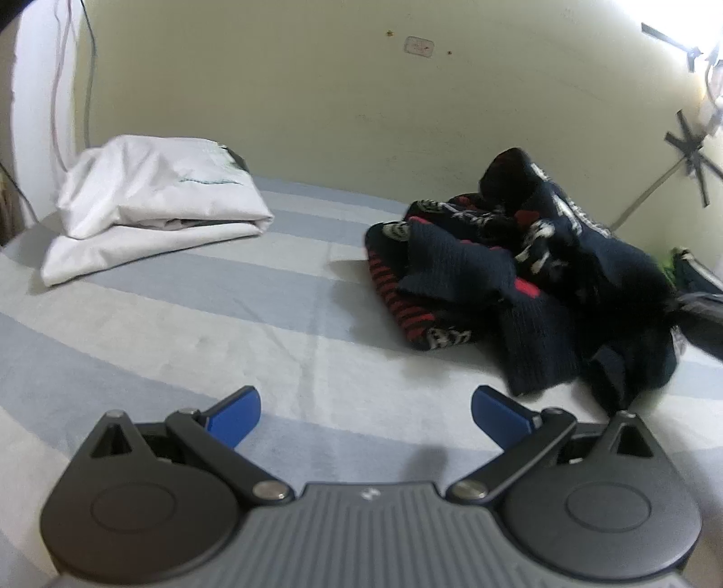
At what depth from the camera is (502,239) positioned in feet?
0.790

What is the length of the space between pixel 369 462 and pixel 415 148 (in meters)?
0.369

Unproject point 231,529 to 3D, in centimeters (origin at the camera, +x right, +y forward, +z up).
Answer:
(-2.4, 4.5, -3.8)

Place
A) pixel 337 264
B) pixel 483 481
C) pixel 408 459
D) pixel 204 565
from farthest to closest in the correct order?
pixel 337 264 > pixel 408 459 > pixel 483 481 > pixel 204 565

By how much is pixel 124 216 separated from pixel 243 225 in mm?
105

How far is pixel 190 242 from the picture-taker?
238 millimetres

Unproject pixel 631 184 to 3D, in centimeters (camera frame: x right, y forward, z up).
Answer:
(38.5, 35.7, 18.1)

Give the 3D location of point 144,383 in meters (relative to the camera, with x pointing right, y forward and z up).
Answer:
(-0.117, 0.142, -0.039)

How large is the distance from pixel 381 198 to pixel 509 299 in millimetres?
293

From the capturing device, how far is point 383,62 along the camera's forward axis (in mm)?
323

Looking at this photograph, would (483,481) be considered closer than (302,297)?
Yes

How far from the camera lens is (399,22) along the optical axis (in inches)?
11.34

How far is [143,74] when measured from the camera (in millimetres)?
308

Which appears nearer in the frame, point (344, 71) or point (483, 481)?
point (483, 481)

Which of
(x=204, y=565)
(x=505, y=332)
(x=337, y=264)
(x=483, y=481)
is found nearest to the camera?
(x=204, y=565)

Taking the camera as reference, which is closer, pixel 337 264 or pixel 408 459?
pixel 408 459

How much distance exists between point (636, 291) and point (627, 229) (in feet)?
1.047

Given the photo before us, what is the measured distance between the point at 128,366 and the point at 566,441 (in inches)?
7.91

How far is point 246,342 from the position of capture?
0.184m

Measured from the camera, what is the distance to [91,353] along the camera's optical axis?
145 millimetres

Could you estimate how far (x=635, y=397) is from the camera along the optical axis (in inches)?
6.98

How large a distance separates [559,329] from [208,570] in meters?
0.228

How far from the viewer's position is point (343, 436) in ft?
0.489
